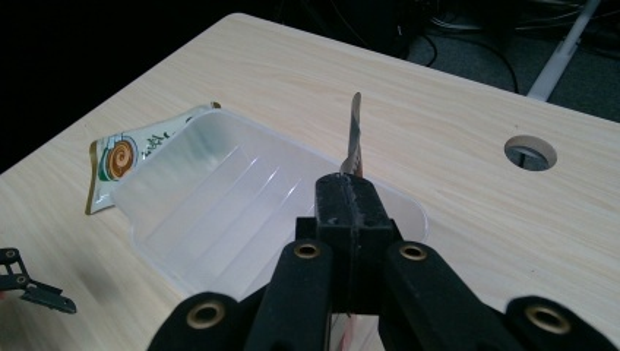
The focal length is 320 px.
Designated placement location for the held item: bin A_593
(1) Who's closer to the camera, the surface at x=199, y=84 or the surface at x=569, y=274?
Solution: the surface at x=569, y=274
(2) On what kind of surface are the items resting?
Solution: The items are resting on a light wood-grain tabletop.
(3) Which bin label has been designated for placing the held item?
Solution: Bin A_593
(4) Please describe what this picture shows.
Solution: A black gripper holds a thin item above a translucent plastic container on a light wooden table, with a packet lying beside the container and another black mechanical part at the left edge.
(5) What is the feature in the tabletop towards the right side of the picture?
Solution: A round hole in the tabletop
